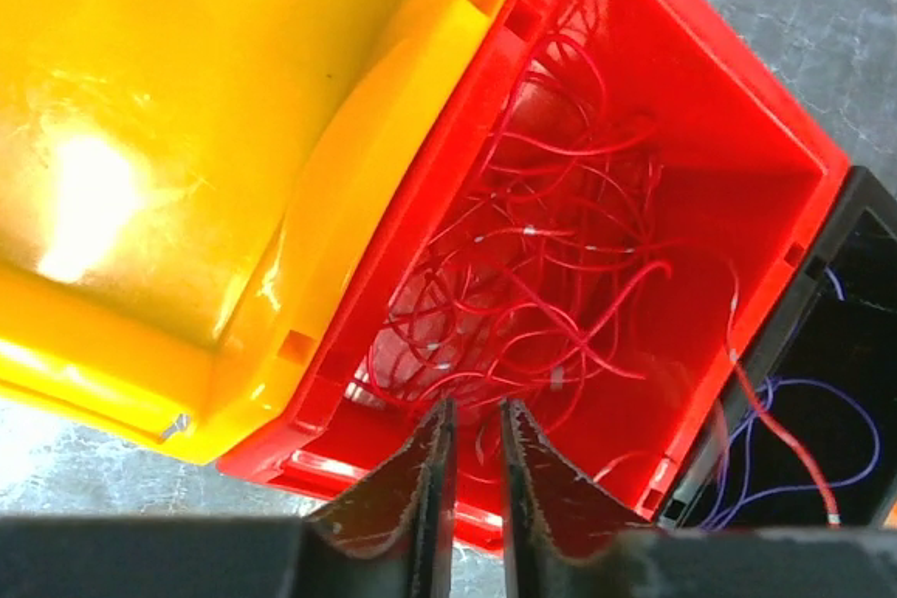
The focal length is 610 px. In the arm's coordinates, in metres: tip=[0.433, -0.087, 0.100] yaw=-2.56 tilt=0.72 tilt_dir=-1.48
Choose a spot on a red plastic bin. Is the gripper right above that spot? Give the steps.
Red plastic bin: at (739, 200)
Going straight down, the gripper lands at: (390, 339)
Error right in the image ≈ 0.106 m
Error up in the image ≈ 0.050 m
Image right, in the arm's axes = (cos(yaw), sin(yaw)) = (cos(-2.56), sin(-2.56)) = (-0.836, -0.549)
Image up, in the arm's axes = (-sin(yaw), cos(yaw)) = (0.549, -0.836)
Move = error right * image right + error up * image up = 0.106 * (-0.836, -0.549) + 0.050 * (0.549, -0.836) = (-0.061, -0.100) m
Goal = tip + move = (0.433, -0.087) + (-0.061, -0.100) = (0.372, -0.187) m
Length of the move = sqrt((-0.061)^2 + (-0.100)^2) = 0.117 m
Lined up (within 0.02 m)? 0.117 >= 0.02, so no
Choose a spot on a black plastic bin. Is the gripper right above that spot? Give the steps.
Black plastic bin: at (890, 344)
Going straight down, the gripper lands at: (390, 339)
Error right in the image ≈ 0.211 m
Error up in the image ≈ -0.013 m
Image right, in the arm's axes = (cos(yaw), sin(yaw)) = (cos(-2.56), sin(-2.56)) = (-0.836, -0.549)
Image up, in the arm's axes = (-sin(yaw), cos(yaw)) = (0.549, -0.836)
Move = error right * image right + error up * image up = 0.211 * (-0.836, -0.549) + (-0.013) * (0.549, -0.836) = (-0.184, -0.105) m
Goal = tip + move = (0.433, -0.087) + (-0.184, -0.105) = (0.249, -0.192) m
Length of the move = sqrt((-0.184)^2 + (-0.105)^2) = 0.212 m
Lined up (within 0.02 m)? 0.212 >= 0.02, so no
